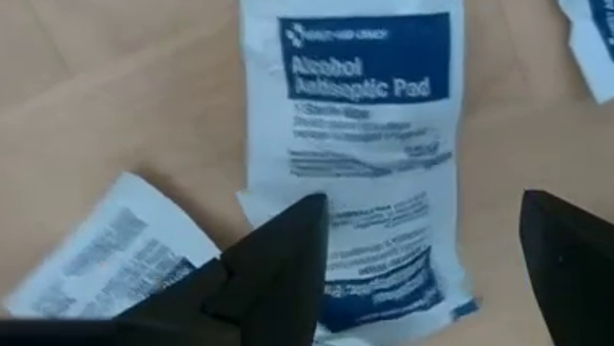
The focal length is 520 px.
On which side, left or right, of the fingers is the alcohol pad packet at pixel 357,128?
left

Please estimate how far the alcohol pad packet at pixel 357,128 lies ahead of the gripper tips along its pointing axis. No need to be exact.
1 cm

